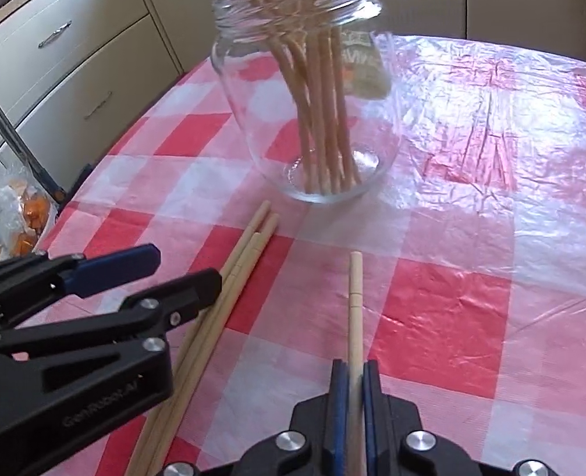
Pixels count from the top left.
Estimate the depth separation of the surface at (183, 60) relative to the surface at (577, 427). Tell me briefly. It's 1240 millimetres deeper.
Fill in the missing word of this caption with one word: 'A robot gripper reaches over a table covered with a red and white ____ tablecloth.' Checkered
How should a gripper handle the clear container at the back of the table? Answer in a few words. Gently, without squeezing hard
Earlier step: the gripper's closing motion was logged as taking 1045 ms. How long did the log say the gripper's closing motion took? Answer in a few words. It took 1045 ms
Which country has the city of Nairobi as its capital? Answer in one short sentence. Nairobi is the capital of Kenya.
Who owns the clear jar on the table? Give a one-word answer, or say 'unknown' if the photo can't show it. Unknown
